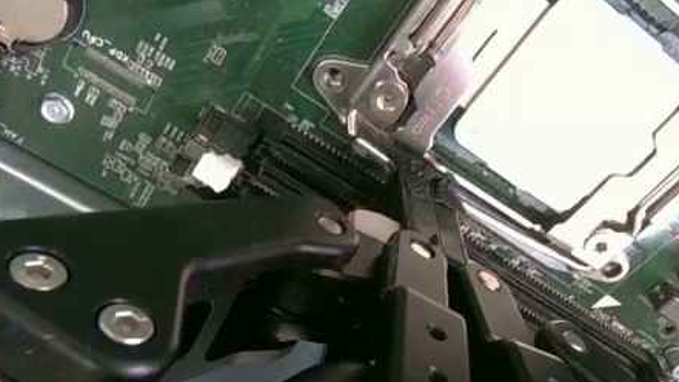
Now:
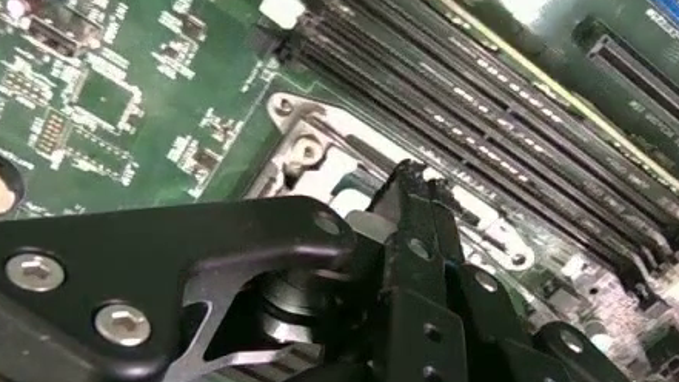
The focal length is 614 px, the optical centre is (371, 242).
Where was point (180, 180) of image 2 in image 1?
out of view
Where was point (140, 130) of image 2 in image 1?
out of view
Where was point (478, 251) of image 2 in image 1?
out of view
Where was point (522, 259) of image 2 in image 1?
out of view
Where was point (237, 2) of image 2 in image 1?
out of view
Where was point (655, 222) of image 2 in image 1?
out of view
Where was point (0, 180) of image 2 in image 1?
out of view
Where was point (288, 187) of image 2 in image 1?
out of view
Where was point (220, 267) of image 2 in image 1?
on the gripper
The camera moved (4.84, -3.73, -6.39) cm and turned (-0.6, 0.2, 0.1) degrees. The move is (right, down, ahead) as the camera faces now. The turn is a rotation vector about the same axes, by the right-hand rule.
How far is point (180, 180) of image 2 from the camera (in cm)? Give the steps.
In image 1: out of view, so can't triangulate
Estimated depth: about 19.7 cm
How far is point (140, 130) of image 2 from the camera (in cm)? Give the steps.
In image 1: out of view, so can't triangulate
Estimated depth: about 18.8 cm
